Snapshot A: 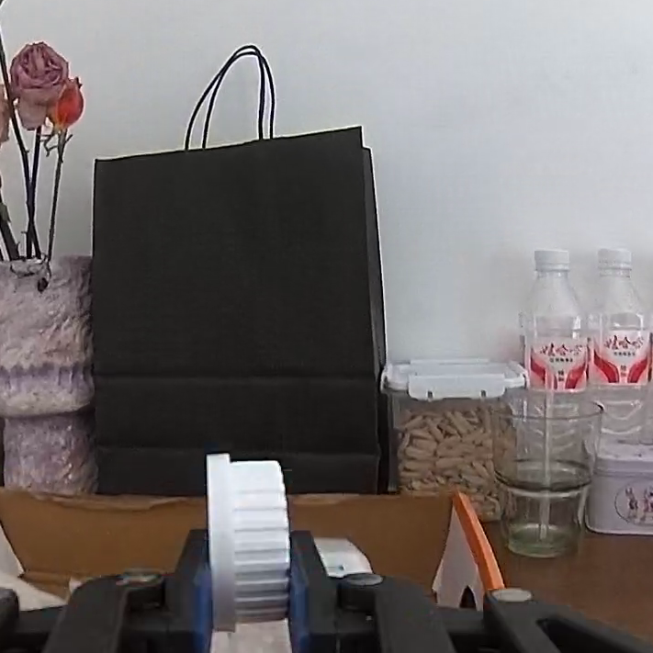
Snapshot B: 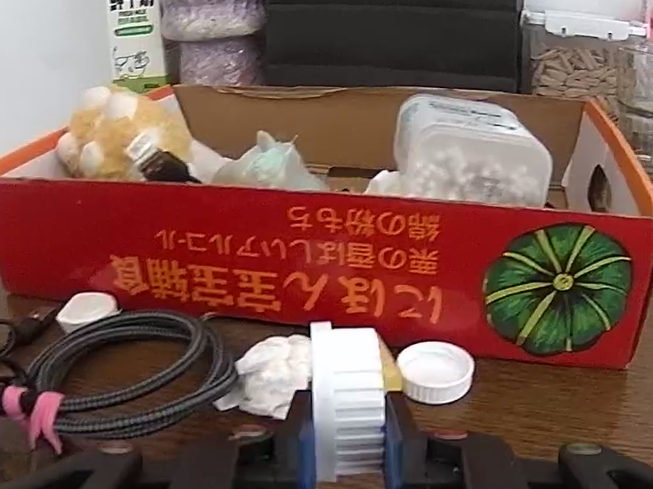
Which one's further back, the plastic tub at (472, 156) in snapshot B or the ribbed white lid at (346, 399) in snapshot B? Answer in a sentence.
The plastic tub lies farther out.
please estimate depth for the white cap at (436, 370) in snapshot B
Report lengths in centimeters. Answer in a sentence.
It's roughly 23.3 centimeters from the lens.
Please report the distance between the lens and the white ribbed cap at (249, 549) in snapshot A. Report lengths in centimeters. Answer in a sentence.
The white ribbed cap at (249, 549) in snapshot A sits about 11.4 centimeters away.
